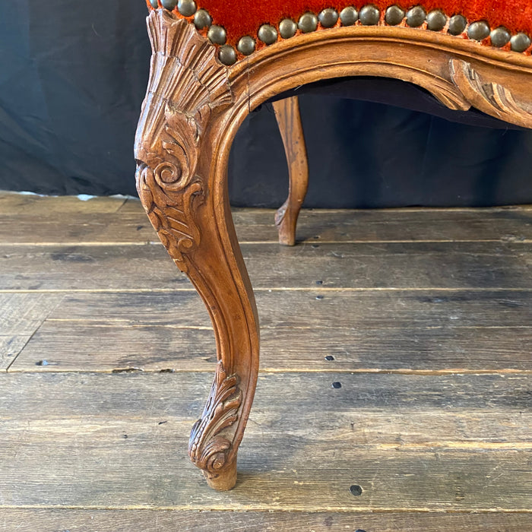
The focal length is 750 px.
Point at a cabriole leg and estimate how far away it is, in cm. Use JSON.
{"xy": [200, 223], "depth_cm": 54.0}
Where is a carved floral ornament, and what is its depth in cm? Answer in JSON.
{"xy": [176, 128], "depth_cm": 50.6}
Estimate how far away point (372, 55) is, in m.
0.506
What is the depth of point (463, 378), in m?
0.757
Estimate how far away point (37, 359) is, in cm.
80.8
